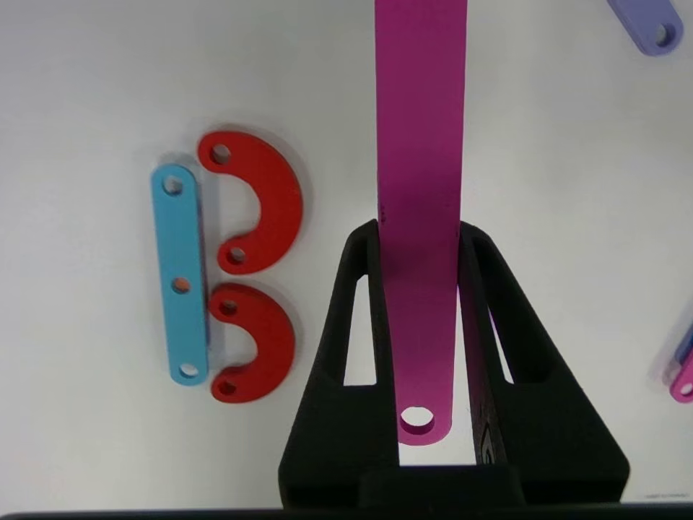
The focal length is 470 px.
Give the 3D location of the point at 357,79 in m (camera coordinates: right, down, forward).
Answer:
(0.006, -0.083, 0.214)

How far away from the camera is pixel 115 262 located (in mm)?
250

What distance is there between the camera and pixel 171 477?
0.988 feet

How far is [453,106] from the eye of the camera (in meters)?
0.107

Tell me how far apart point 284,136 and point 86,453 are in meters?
0.229

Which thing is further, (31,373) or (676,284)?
(31,373)

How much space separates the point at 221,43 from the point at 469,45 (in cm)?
11.2

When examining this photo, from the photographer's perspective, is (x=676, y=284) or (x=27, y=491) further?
(x=27, y=491)

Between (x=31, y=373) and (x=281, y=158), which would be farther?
(x=31, y=373)

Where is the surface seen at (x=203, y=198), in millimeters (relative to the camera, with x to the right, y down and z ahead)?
(-70, -31, 236)

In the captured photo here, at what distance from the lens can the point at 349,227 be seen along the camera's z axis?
24.0 centimetres

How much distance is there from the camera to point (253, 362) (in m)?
0.261

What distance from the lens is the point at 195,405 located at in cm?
28.1

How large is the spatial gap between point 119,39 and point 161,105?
0.102 ft

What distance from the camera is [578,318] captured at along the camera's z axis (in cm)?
25.7

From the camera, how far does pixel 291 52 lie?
21.1 centimetres

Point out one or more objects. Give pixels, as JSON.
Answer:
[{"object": "strip", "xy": [420, 144]}]

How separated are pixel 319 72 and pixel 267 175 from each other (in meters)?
0.053
